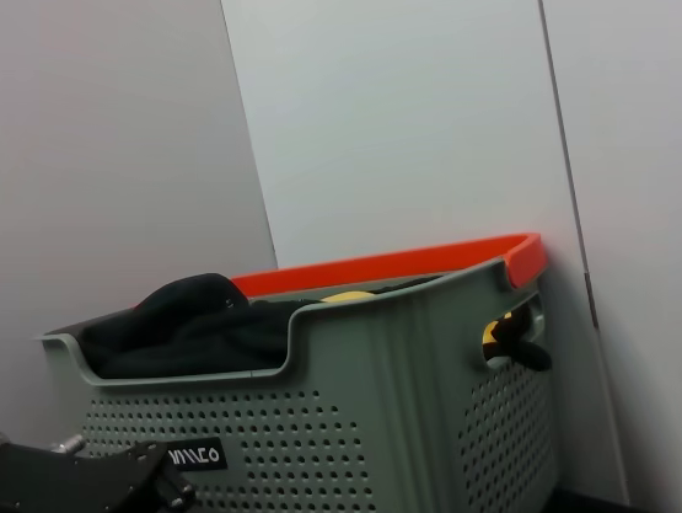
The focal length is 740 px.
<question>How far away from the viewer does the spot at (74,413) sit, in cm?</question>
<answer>56.6 cm</answer>
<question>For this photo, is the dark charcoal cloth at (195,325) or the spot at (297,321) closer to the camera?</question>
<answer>the spot at (297,321)</answer>
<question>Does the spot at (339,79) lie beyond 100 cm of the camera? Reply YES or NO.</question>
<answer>NO</answer>
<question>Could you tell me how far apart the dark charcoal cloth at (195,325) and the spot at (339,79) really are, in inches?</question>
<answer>12.5 in</answer>
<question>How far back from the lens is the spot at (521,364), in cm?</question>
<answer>48.8 cm</answer>
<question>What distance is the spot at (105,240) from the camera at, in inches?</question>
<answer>29.2 in</answer>
